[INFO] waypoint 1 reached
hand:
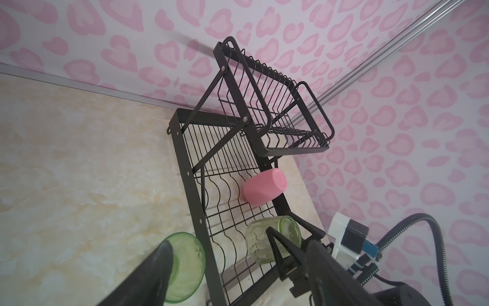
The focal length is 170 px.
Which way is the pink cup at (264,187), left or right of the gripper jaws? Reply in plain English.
To bring the tool in line with the pink cup at (264,187), nudge it right.
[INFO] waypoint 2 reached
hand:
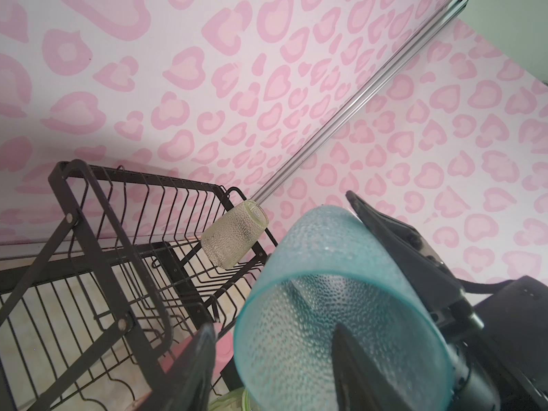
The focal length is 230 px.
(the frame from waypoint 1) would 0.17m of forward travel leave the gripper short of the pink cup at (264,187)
Yes
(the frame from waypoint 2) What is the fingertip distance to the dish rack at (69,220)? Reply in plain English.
From the fingertips, the distance to the dish rack at (69,220) comes to 0.197m.
